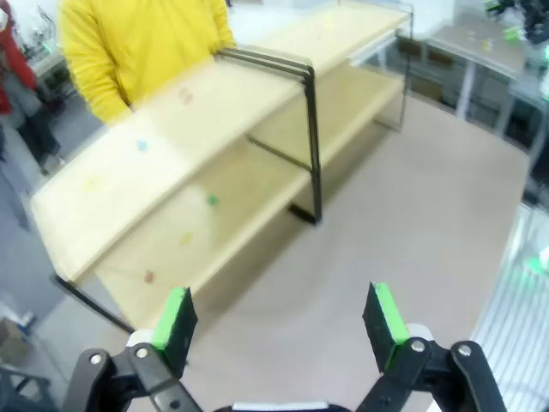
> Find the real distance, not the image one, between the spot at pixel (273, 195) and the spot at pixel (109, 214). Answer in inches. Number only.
11
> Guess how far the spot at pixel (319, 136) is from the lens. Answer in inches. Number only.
24
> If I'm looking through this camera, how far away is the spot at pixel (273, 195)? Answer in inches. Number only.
21
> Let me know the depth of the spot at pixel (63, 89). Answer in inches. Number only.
136
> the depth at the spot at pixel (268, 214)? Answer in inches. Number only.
20
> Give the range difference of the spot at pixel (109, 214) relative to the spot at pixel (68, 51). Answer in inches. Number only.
-10
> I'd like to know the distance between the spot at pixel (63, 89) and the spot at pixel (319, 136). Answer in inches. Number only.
177
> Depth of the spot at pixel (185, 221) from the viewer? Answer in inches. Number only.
21
